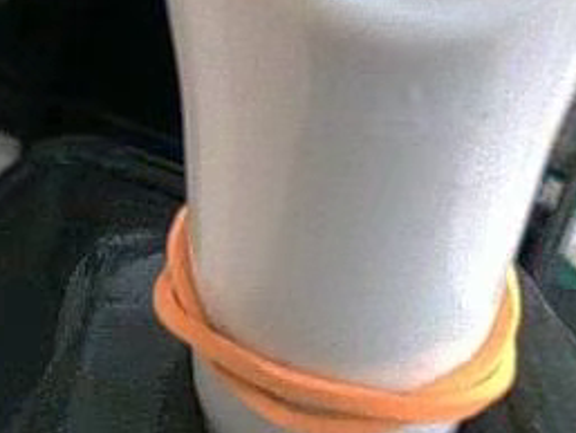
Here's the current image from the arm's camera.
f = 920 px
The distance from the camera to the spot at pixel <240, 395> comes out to 6.2 cm.
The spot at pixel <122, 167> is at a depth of 101.7 cm.
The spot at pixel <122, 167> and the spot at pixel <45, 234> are 15.1 cm apart.
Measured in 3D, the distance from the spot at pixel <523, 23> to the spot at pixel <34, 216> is 89.8 cm.
